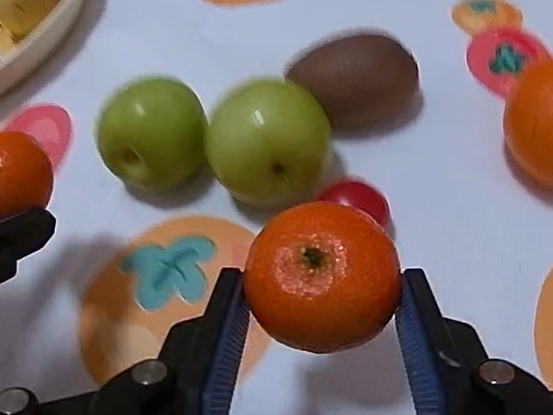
Q: For which would a laser rangefinder at the camera measure a shorter light flight time: the kiwi located at (364, 77) or the tangerine located at (322, 270)?
(A) the kiwi (B) the tangerine
A: (B)
Q: Comparing closeness to the camera, which of these claims is a mistake: the tangerine located at (322, 270) is nearer or the kiwi located at (364, 77) is nearer?
(A) the kiwi is nearer (B) the tangerine is nearer
A: (A)
